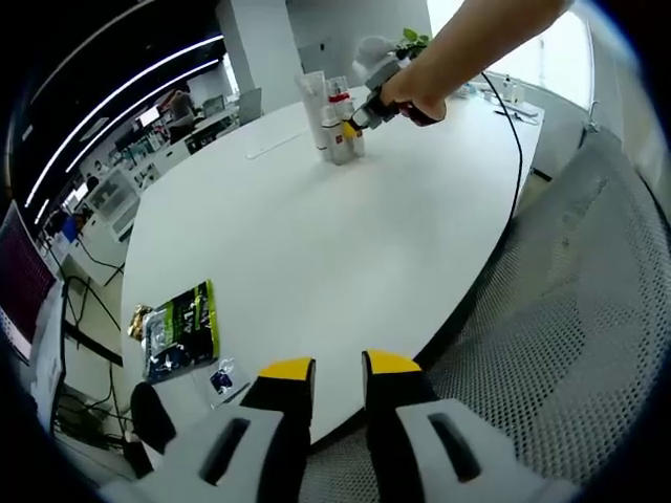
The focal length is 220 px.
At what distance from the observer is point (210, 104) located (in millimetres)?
2580

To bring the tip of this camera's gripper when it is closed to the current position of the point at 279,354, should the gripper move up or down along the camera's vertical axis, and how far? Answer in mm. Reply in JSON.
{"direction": "down", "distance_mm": 49}

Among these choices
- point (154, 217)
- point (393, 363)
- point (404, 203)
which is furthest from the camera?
point (154, 217)

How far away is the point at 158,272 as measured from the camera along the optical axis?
305mm

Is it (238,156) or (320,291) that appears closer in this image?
(320,291)

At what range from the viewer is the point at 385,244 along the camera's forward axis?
0.257m

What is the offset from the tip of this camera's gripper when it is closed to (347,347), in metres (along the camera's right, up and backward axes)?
(0.010, -0.036, -0.063)

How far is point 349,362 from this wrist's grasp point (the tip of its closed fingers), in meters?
0.073

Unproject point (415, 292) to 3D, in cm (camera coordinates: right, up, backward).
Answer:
(7.7, -4.1, -21.1)

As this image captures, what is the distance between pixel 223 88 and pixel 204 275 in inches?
221.46

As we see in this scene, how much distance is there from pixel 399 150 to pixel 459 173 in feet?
0.457

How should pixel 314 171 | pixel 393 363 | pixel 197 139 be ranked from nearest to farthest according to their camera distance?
1. pixel 393 363
2. pixel 314 171
3. pixel 197 139

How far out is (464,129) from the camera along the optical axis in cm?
47.5

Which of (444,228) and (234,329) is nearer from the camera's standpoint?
(234,329)

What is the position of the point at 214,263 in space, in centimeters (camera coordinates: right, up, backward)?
(-18.5, -1.7, -29.0)

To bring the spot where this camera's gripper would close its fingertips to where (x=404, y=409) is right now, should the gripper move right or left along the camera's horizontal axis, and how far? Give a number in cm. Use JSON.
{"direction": "right", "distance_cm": 2.4}

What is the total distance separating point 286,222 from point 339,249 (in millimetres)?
100

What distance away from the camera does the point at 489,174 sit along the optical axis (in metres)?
0.322

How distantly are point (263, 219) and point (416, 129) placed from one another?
0.446 m

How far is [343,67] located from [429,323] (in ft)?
11.144

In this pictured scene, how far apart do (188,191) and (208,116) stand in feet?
10.455

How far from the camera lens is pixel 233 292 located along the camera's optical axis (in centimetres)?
25.0

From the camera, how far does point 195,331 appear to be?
8.46 inches

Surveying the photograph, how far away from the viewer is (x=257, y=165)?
0.489 metres

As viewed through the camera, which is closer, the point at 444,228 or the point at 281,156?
the point at 444,228

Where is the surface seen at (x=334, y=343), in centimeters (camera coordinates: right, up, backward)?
(-0.4, -8.4, -19.3)

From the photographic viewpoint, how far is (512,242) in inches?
8.77
